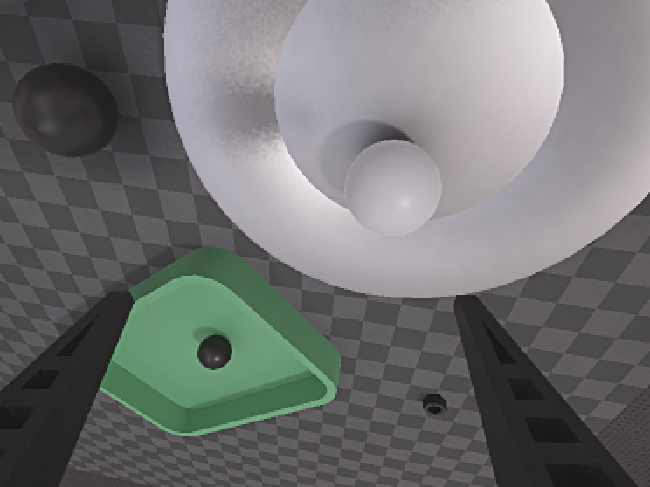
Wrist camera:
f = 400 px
far object the surface at <32, 4> vs the tray located at <194, 313>	The tray located at <194, 313>
the ball located at <392, 187> or the surface at <175, 187> farther away	The surface at <175, 187>
camera depth of the surface at <217, 484>	52.9 cm
